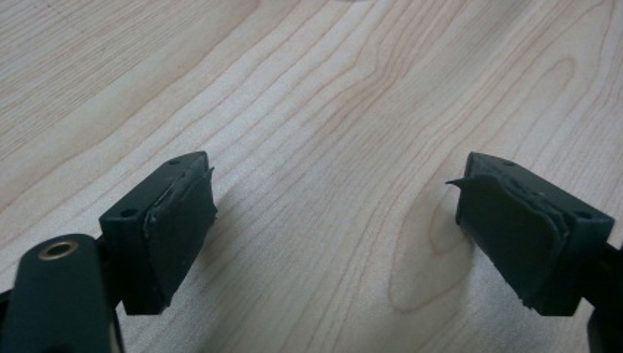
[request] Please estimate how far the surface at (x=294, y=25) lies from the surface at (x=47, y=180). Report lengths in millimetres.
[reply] 109
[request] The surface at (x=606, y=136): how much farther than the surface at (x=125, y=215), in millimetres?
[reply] 50
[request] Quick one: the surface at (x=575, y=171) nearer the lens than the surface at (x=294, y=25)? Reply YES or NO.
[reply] YES.
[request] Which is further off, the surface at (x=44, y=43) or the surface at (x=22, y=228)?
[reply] surface at (x=44, y=43)
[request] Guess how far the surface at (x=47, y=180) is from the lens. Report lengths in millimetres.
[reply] 106
